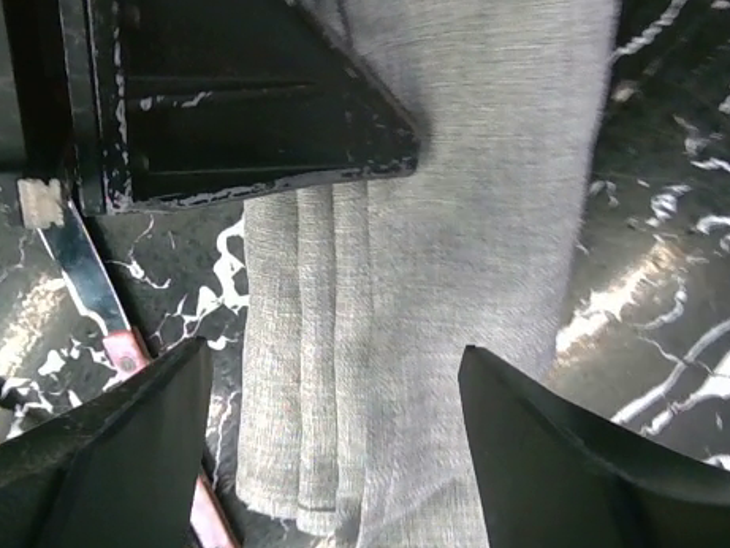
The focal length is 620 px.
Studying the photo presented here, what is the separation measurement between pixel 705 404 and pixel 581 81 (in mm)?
116

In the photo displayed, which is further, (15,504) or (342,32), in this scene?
(342,32)

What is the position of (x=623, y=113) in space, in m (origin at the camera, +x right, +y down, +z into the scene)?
(0.071, -0.044, 0.174)

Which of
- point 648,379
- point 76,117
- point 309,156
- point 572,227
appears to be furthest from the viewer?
point 648,379

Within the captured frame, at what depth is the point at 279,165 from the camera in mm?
151

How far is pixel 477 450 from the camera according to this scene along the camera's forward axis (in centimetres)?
13.1

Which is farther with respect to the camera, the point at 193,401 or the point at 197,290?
the point at 197,290

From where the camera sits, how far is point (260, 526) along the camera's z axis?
0.256 m

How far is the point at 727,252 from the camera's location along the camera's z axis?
18.5 cm

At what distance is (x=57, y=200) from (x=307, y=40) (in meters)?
0.066

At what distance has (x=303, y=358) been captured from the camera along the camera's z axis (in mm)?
200

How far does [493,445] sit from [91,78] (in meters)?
0.102

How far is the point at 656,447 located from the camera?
0.088m

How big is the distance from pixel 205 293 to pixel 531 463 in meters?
0.146

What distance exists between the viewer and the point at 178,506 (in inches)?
4.73

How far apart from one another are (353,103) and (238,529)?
0.191 metres

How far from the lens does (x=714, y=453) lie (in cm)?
21.2

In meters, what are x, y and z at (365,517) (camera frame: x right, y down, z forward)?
(0.000, 0.078, 0.198)

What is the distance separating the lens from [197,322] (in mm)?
220

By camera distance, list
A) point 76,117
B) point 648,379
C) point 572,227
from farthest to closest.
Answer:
point 648,379
point 572,227
point 76,117

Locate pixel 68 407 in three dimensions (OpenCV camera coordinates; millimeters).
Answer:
(-120, 54, 245)

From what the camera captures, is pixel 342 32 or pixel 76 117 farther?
pixel 342 32
